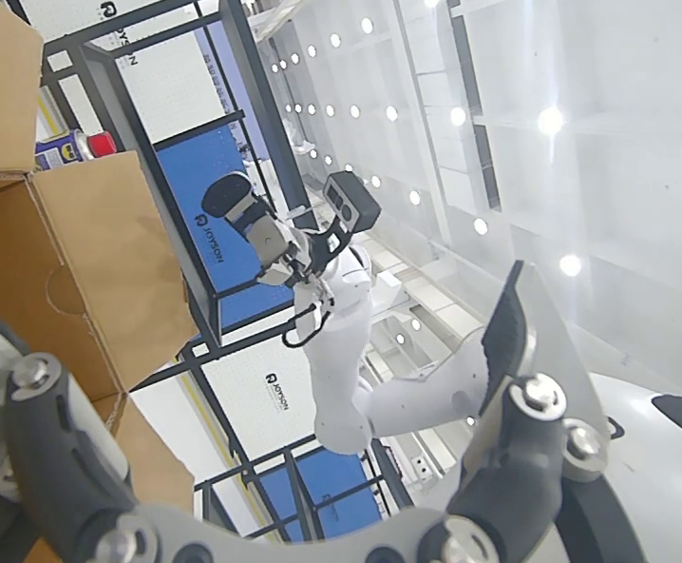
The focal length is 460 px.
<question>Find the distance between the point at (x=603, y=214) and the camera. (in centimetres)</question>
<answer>537.8</answer>
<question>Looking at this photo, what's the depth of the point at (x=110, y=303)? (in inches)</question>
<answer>17.1</answer>
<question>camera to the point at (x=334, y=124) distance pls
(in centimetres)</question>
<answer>870.9</answer>
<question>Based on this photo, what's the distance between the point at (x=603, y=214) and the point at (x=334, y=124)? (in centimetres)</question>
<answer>508.9</answer>
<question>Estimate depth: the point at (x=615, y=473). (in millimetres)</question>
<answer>431</answer>
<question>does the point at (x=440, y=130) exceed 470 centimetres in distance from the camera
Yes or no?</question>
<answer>yes</answer>
